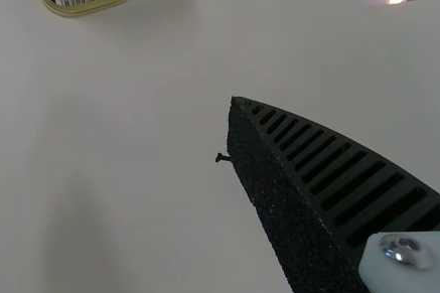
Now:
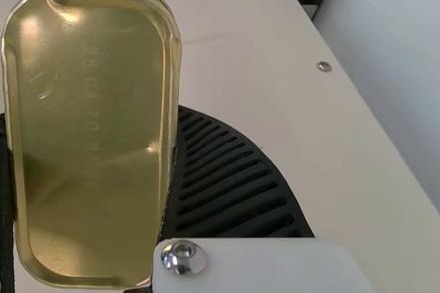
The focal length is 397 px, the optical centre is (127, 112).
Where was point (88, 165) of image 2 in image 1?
moved
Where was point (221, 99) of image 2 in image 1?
out of view
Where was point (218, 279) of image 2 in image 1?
moved
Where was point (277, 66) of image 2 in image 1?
out of view
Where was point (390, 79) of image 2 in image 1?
out of view
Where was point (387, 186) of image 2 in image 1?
out of view
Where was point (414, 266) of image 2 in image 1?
out of view
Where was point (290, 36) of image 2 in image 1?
out of view
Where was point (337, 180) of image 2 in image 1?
out of view
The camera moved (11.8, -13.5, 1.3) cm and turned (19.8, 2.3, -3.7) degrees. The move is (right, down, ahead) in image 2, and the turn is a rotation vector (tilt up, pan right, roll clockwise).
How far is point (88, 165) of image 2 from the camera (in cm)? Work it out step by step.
Match in image 1: it moved, so can't triangulate
Depth ≈ 10.5 cm
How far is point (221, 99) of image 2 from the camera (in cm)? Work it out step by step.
Match in image 1: out of view, so can't triangulate
Depth ≈ 38.1 cm
